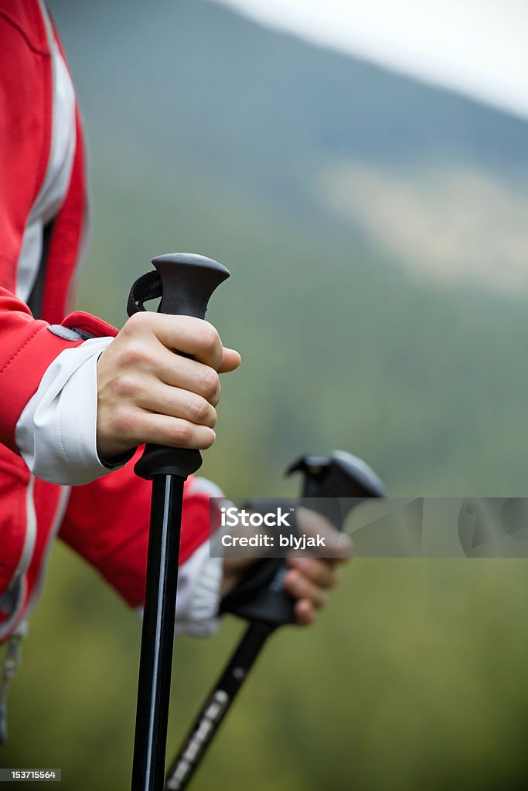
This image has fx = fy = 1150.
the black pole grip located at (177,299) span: 150mm
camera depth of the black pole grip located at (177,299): 772mm
